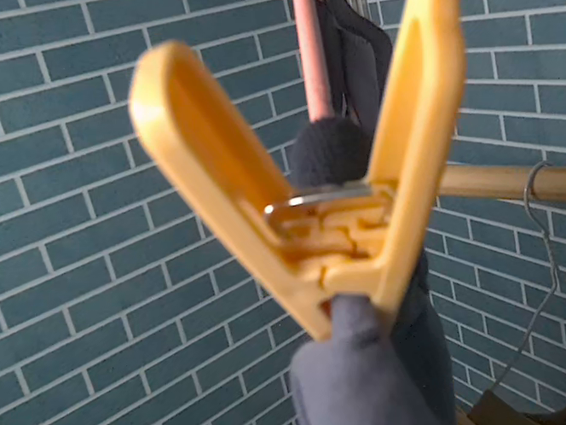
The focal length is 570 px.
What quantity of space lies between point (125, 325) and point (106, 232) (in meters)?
0.124

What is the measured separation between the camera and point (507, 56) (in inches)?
27.47

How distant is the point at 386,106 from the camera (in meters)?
0.078

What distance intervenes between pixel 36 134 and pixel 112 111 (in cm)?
9.0

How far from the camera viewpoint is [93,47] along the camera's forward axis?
739 mm

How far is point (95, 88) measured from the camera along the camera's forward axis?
2.459ft

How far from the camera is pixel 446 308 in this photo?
101.0 cm

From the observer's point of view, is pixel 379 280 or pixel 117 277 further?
pixel 117 277

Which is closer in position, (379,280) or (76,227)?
(379,280)

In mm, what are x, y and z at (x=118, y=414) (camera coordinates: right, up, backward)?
(-213, -248, -852)

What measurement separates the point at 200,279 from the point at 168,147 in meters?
0.814

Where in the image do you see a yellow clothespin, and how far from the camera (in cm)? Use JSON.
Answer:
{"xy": [355, 270], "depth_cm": 7.9}

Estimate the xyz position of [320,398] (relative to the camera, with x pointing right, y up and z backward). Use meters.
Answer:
(0.005, -0.022, -0.078)

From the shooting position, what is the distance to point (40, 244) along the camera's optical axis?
75.7 centimetres

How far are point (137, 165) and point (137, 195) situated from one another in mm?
37

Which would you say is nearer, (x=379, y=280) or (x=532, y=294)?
(x=379, y=280)

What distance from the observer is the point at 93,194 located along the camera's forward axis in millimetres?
775

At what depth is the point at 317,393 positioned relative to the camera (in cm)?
7.9
